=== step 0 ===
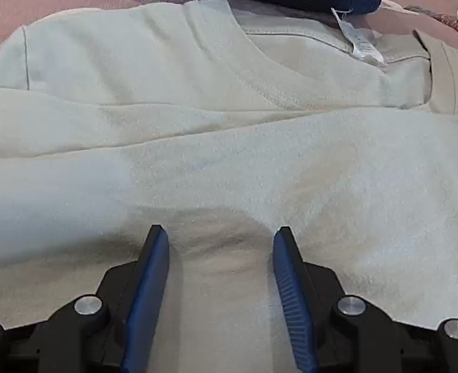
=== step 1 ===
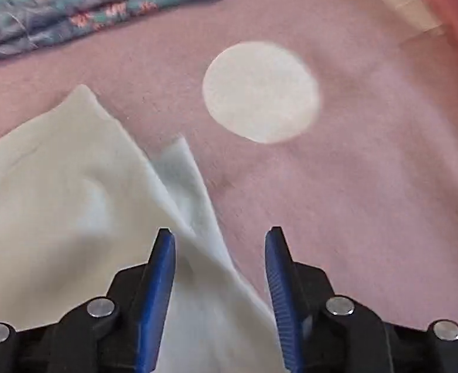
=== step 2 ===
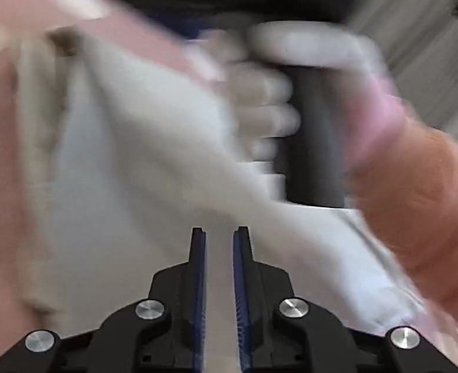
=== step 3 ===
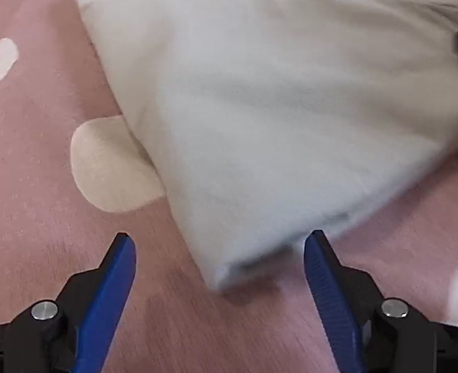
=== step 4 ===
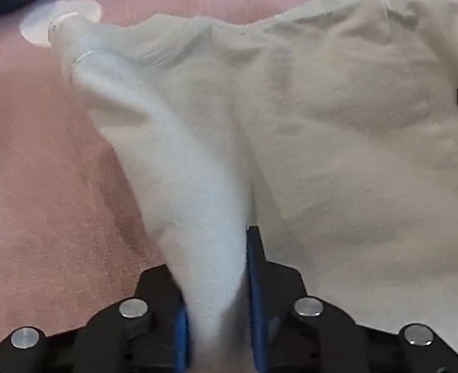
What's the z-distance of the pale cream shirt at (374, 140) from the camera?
16 cm
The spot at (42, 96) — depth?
20 cm
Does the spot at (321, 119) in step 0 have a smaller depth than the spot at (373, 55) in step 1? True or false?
True
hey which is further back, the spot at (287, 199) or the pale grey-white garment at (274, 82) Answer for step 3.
The pale grey-white garment at (274, 82)
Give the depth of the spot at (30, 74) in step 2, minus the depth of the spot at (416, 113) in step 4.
5 cm
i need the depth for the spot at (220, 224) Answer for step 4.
11 cm
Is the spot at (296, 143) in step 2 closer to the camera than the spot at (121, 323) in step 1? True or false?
False
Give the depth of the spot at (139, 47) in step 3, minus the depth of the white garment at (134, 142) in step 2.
-6 cm
